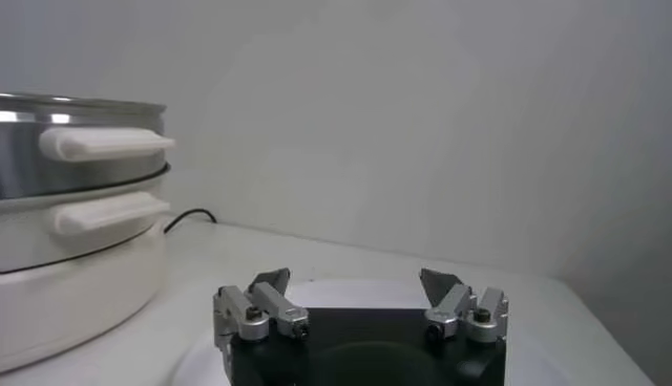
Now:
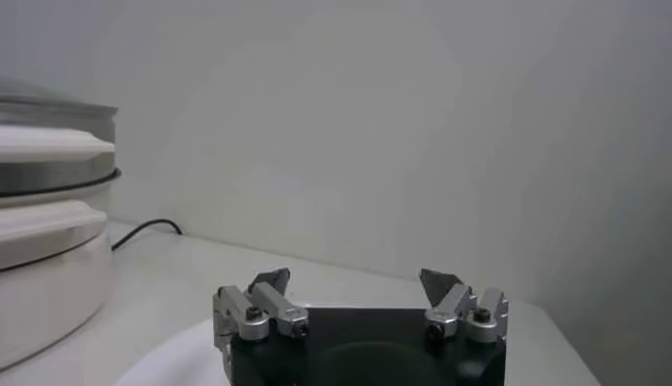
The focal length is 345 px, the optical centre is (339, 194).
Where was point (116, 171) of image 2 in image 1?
[166, 165]
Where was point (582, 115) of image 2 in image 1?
[602, 95]
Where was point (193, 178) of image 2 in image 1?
[224, 169]
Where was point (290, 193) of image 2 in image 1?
[318, 180]
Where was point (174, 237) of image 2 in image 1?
[210, 225]
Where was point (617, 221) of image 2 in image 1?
[638, 197]
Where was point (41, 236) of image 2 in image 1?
[114, 225]
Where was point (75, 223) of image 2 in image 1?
[143, 213]
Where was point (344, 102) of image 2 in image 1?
[368, 91]
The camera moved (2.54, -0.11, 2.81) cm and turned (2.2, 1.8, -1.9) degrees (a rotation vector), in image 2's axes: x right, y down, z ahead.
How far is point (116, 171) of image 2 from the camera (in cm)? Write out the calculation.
Same point in image 1: (166, 165)
Lens distortion: small
With the camera's turn undone = (166, 165) rotated by (-2.2, -1.8, 1.9) degrees = (154, 172)
Disparity in x = 154 - 116 = 38 px
Pixels from centre = 154 - 339 = -185 px
Depth = (focal length * move right - pixels from centre * move ahead) / disparity = (345 * 2.54 - (-185) * 2.81) / 38 = (876.3 - (-519.85)) / 38 = 1396.15 / 38 = 36.7 cm
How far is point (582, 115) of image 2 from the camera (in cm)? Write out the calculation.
Same point in image 1: (602, 95)
Lens distortion: small
With the camera's turn undone = (602, 95) rotated by (-2.2, -1.8, 1.9) degrees = (586, 120)
Disparity in y = 120 - 115 = 5 px, too small to triangulate
Depth by eye ~ 45.3 cm
